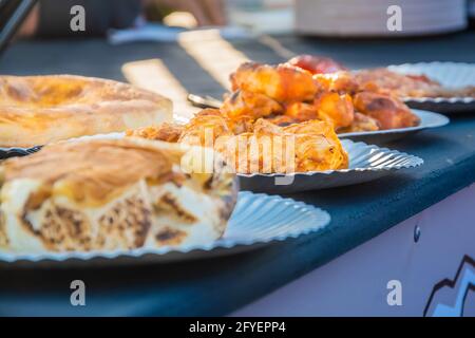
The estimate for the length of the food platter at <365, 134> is 242 mm.
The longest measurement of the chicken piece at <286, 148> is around 92 mm.
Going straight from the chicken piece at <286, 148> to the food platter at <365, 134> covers 189 mm.
